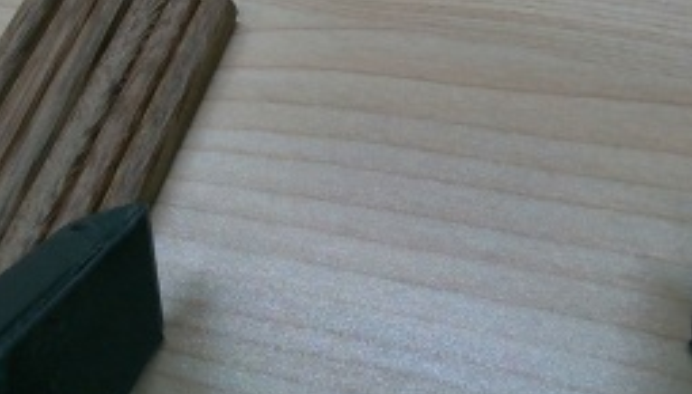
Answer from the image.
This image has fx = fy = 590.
Depth estimate for the surface at (128, 302), please. Use millimeters. Roughly is fine. Number only.
=> 76
Estimate how far from the lens the surface at (370, 156) is. Use millimeters. Roughly is fine. Number only.
=> 113
Can you tell how far the surface at (58, 107) is from the camera, in millimeters? Roughly is fine. Number only.
=> 114
distance the surface at (158, 148) and the surface at (58, 107)
Use millimeters. Roughly is fine. Number only.
=> 22
